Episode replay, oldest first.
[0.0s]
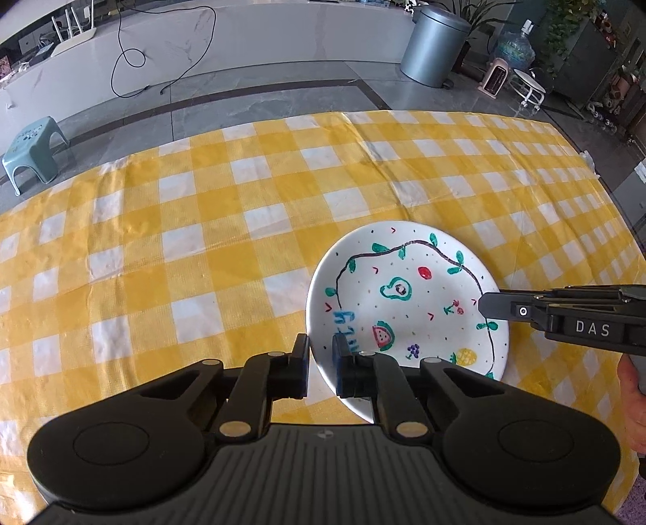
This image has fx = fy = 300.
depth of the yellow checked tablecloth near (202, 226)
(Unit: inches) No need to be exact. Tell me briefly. Estimated at 8in.
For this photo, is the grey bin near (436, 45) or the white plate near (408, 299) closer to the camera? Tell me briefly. Closer: the white plate
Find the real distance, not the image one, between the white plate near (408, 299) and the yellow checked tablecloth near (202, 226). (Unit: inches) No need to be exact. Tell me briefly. Roughly 6in in a straight line.
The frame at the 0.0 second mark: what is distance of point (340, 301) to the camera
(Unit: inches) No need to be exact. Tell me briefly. Roughly 7in from the viewpoint.
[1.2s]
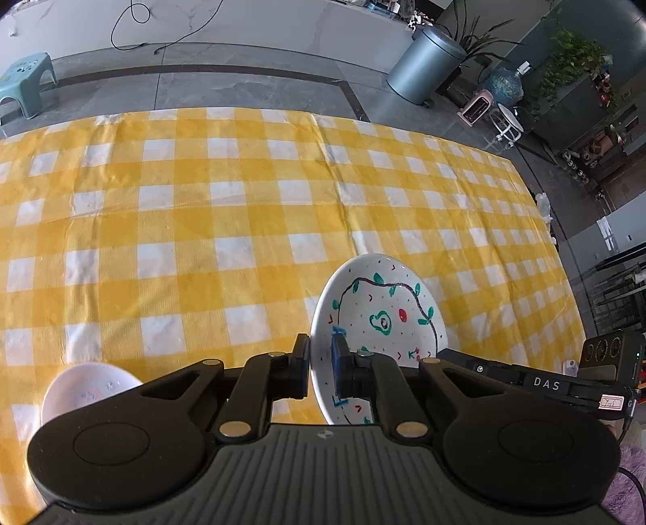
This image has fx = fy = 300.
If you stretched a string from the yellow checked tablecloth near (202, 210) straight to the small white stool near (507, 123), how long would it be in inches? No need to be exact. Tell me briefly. The distance is about 89in.
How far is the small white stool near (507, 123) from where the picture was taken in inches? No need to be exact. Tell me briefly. 66in.
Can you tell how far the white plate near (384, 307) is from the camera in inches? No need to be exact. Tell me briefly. The camera is 8in from the white plate near (384, 307).
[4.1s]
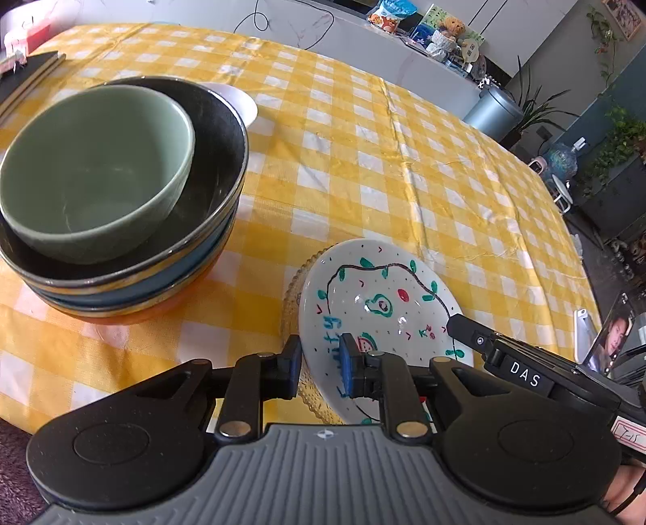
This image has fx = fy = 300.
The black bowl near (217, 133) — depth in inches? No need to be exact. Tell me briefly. Somewhere near 5in.
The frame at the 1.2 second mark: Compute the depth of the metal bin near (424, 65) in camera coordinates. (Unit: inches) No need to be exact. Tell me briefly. 46in from the camera.
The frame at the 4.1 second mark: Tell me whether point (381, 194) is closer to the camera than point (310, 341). No
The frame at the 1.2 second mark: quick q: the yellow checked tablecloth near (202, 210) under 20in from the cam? Yes
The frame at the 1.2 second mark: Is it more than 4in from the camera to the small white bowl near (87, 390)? Yes
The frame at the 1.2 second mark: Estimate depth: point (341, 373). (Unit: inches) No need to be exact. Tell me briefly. 4in.
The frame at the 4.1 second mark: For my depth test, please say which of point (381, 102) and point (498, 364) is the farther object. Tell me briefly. Point (381, 102), by depth.
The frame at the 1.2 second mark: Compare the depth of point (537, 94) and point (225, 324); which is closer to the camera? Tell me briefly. Point (225, 324) is the nearer one.
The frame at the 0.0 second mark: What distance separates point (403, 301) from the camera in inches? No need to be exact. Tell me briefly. 8in or so.
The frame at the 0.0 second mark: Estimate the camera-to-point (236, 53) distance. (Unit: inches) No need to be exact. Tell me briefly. Around 39in.
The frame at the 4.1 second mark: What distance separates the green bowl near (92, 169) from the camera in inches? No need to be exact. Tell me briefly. I'd say 5in.
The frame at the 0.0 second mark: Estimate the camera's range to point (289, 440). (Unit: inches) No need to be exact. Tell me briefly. Its depth is about 2in.
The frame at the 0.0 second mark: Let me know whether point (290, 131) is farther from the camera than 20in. No
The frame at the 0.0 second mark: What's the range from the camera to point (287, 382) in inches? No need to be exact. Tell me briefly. It's 4in away.
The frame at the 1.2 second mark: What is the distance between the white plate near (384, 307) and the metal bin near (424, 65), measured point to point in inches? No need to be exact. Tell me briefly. Best guess: 58in.
